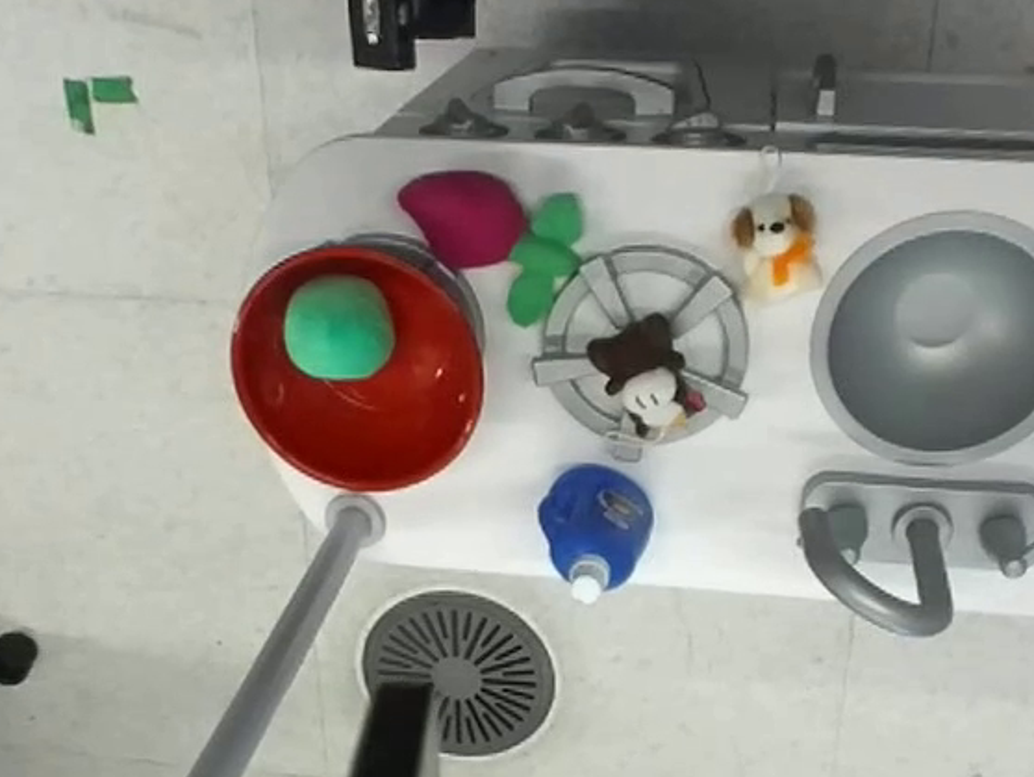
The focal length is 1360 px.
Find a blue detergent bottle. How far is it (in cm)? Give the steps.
Position in the image: (595, 516)
Edges: (555, 566), (636, 485)
Size in the image = sqrt((636 - 555)^2 + (566 - 485)^2) = 115 px
Physical size: about 7.9 cm
Distance = focal length * physical size / size in the image = 1360 * 7.9 / 115 = 93.4 cm
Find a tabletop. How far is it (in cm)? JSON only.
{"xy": [734, 516], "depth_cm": 93.1}
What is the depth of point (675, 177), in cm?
82.8
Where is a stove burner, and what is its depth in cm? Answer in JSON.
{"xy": [706, 306], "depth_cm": 84.5}
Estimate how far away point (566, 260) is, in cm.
84.1
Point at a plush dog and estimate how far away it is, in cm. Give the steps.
Position in the image: (777, 249)
Edges: (771, 195), (779, 296)
Size in the image = sqrt((779 - 771)^2 + (296 - 195)^2) = 101 px
Physical size: about 5.9 cm
Distance = focal length * physical size / size in the image = 1360 * 5.9 / 101 = 79.4 cm
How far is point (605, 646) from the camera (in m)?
1.504
